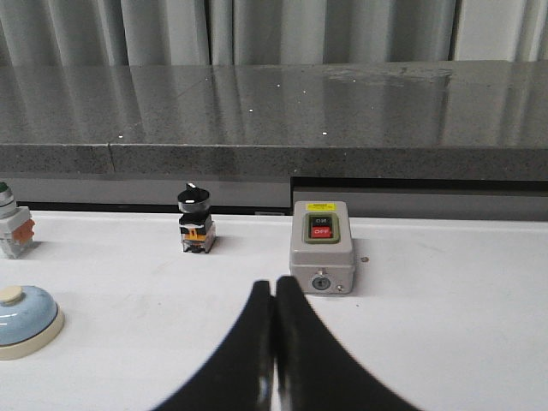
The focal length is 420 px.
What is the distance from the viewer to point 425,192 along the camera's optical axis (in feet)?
1.665

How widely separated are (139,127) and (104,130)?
1.75 inches

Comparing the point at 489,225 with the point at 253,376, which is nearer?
the point at 253,376

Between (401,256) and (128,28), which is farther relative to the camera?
(128,28)

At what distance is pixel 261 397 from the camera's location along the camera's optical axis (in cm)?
6.3

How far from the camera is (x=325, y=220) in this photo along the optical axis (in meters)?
0.417

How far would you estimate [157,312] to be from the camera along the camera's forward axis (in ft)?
1.259

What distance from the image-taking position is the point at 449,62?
0.988m

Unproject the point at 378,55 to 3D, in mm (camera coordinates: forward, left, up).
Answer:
(1042, -262, 345)

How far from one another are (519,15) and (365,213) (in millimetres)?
727

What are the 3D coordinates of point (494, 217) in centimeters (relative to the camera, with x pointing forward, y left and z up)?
(51.1, -26.8, -2.6)

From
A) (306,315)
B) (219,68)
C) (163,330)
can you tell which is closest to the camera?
(306,315)

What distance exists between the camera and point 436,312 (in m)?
0.370

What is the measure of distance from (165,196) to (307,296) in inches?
9.90

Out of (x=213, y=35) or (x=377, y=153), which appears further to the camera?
(x=213, y=35)

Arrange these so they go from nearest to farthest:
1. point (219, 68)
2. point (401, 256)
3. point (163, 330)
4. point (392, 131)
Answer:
point (163, 330) < point (401, 256) < point (392, 131) < point (219, 68)

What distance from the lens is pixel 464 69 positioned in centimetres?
89.8

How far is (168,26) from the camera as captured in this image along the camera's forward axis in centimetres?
105.3

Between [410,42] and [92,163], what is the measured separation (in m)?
0.826

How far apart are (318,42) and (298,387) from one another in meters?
1.057

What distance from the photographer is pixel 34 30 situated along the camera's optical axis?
112.4 centimetres

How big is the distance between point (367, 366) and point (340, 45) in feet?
2.989

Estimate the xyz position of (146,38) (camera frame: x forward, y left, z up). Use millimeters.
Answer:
(1080, 316, 400)
